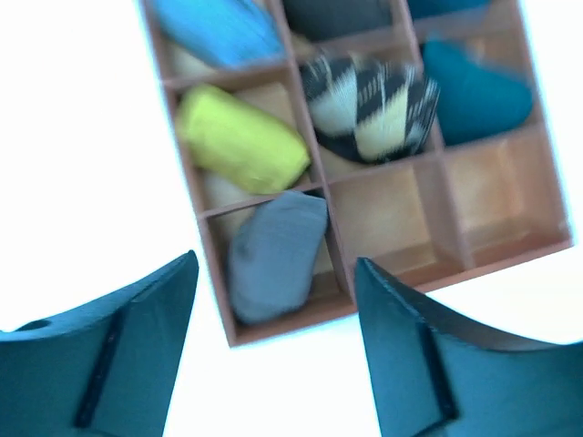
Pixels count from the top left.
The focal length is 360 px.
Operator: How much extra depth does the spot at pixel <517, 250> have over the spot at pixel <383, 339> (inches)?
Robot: That's about 6.0 inches.
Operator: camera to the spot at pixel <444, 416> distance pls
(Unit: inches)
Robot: Close to 2.7 inches.
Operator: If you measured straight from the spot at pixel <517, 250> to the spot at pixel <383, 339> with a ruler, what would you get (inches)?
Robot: Around 8.1 inches, point to point.
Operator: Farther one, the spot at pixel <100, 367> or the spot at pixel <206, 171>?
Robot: It would be the spot at pixel <206, 171>.
